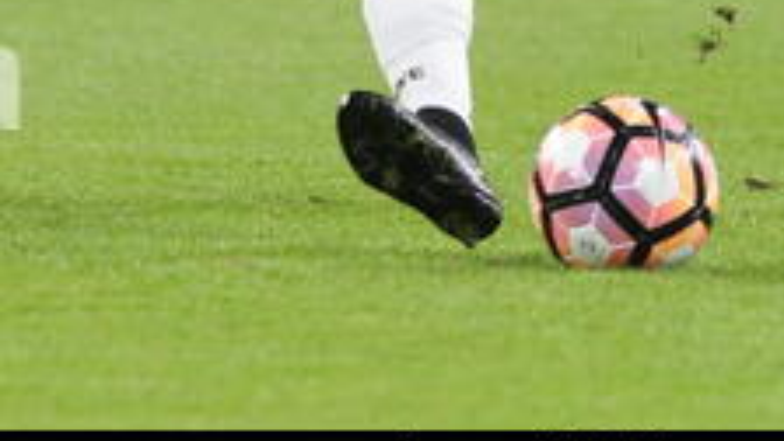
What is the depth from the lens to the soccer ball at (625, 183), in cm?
1253.9
